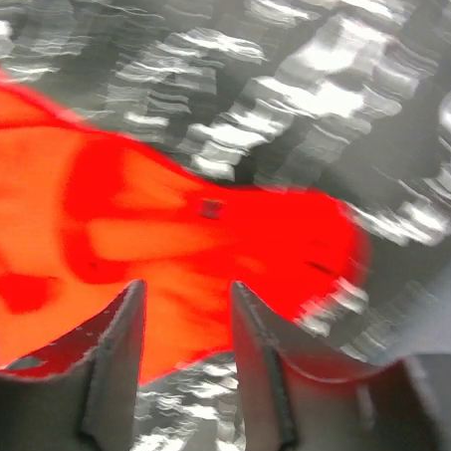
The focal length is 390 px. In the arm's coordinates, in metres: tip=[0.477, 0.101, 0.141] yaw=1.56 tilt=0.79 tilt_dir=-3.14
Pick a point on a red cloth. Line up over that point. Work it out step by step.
Red cloth: pixel (15, 212)
Going straight down, the gripper lands at: (190, 255)
Gap right in the picture ≈ -0.115 m
Gap up in the picture ≈ 0.029 m
Picture right, in the arm's axes = (cos(yaw), sin(yaw)) = (cos(1.56), sin(1.56)) = (0.011, 1.000)
Picture up, in the arm's axes = (-sin(yaw), cos(yaw)) = (-1.000, 0.011)
Move = gap right × picture right + gap up × picture up = -0.115 × (0.011, 1.000) + 0.029 × (-1.000, 0.011) = (-0.030, -0.115) m
Target = tip + move = (0.477, 0.101) + (-0.030, -0.115) = (0.447, -0.014) m
Distance to move = √((-0.030)² + (-0.115)²) = 0.119 m
Lined up before moving (within 0.02 m)? 0.119 ≥ 0.02, so no
